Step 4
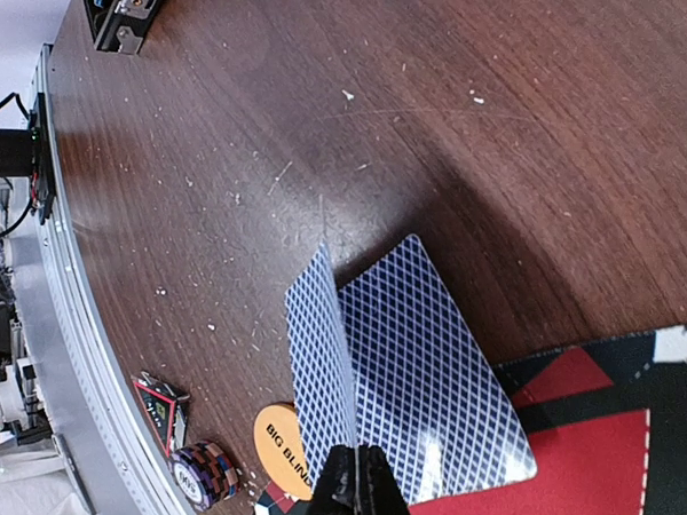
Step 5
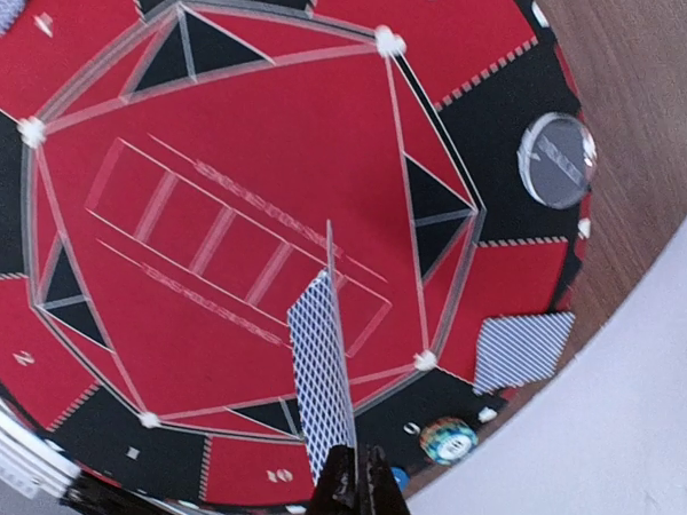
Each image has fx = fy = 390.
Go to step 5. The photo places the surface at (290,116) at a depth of 0.191 m.
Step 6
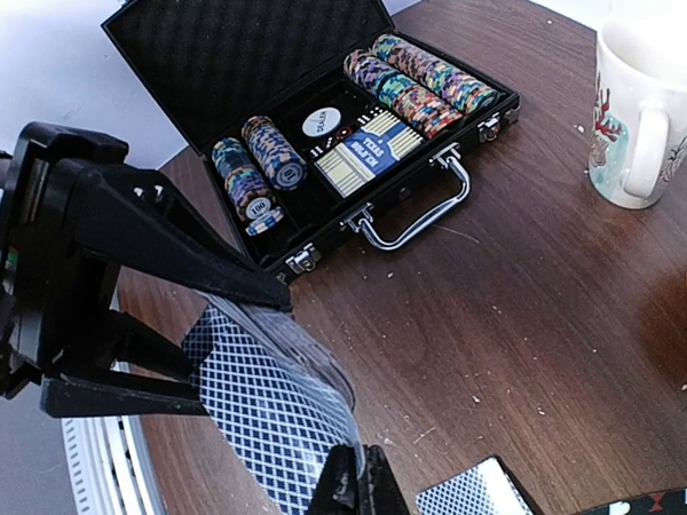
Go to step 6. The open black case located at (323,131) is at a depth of 0.418 m.
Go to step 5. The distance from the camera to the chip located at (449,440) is 0.270 m.
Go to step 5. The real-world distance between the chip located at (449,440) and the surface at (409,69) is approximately 0.260 m.
